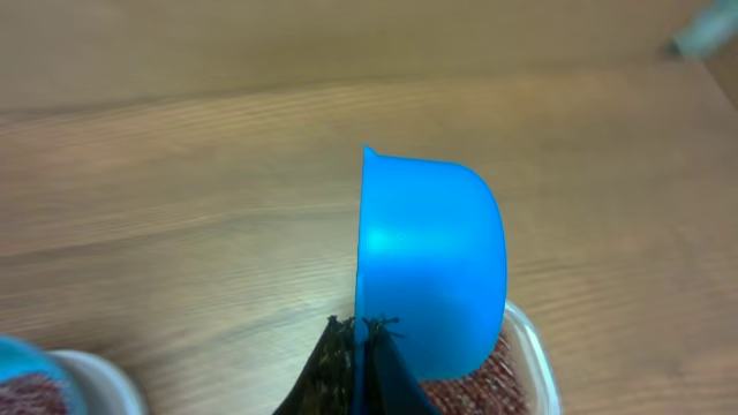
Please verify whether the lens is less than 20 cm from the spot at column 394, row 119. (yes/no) No
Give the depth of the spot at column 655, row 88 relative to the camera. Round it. Around 49 cm
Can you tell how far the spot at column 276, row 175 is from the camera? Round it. Around 40 cm
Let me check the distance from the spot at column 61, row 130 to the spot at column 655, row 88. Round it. Around 72 cm
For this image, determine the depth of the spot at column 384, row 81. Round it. Around 46 cm
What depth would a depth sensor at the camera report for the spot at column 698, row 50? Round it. Around 52 cm
